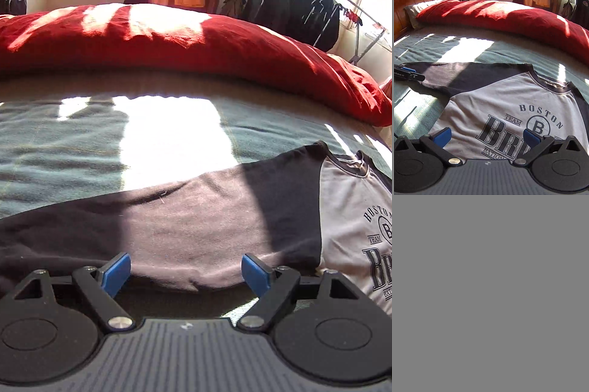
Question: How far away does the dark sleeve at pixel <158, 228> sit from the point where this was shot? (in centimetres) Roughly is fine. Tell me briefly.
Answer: Depth: 22 centimetres.

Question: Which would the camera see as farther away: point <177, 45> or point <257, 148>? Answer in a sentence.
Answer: The more distant is point <177, 45>.

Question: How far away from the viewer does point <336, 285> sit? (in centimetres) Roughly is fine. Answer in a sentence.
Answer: It's roughly 8 centimetres from the lens.

